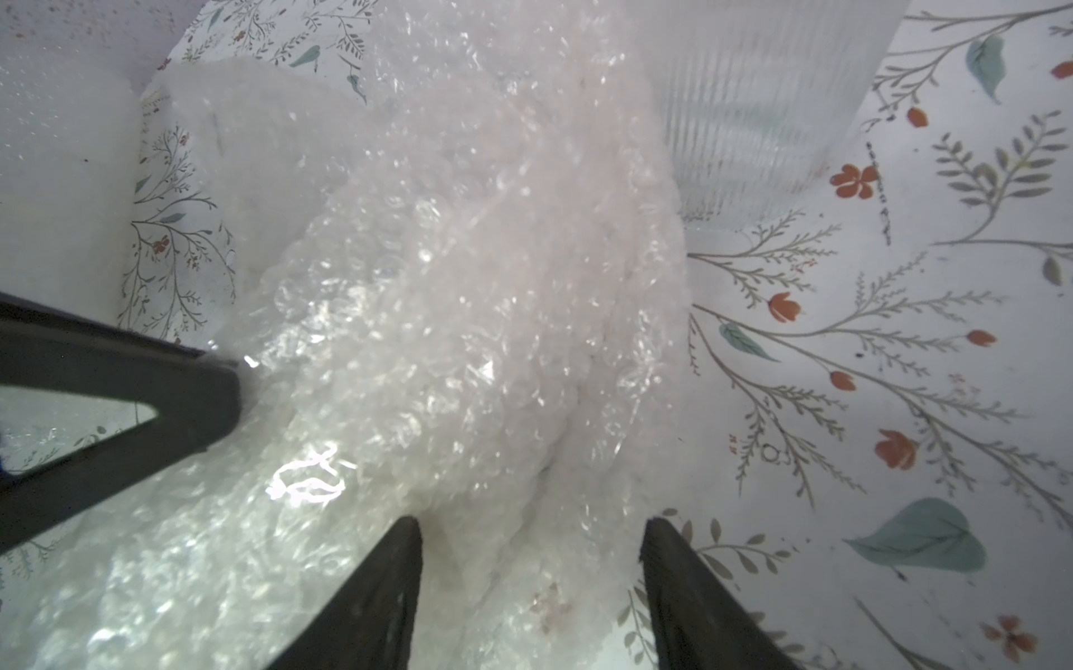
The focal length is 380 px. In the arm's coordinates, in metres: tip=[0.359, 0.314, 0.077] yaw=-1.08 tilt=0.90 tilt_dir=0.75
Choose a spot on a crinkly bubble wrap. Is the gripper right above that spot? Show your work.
Crinkly bubble wrap: at (460, 338)
Where the gripper would land: (579, 526)
Gap right in the image ≈ -0.014 m
Gap up in the image ≈ 0.045 m
Image right, in the arm's axes = (cos(yaw), sin(yaw)) = (cos(-1.08), sin(-1.08)) = (0.471, -0.882)
Image up, in the arm's axes = (-sin(yaw), cos(yaw)) = (0.882, 0.471)
Move = gap right · image right + gap up · image up = -0.014 · (0.471, -0.882) + 0.045 · (0.882, 0.471) = (0.033, 0.034) m
New position = tip + move = (0.359, 0.314) + (0.033, 0.034) = (0.392, 0.348) m
Length of the move = √(0.033² + 0.034²) = 0.047 m
Lined up (within 0.02 m)? 0.047 ≥ 0.02, so no
